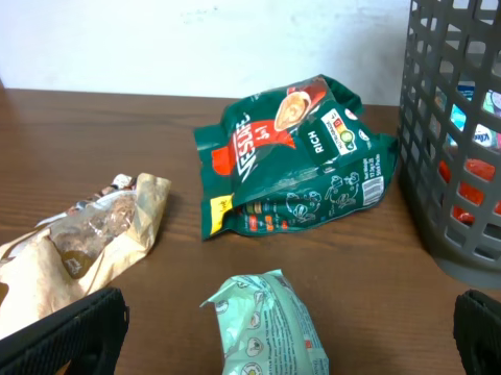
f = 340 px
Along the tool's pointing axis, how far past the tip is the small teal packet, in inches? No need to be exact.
approx. 3 inches
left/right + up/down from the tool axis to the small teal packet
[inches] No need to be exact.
left 0 inches and down 4 inches
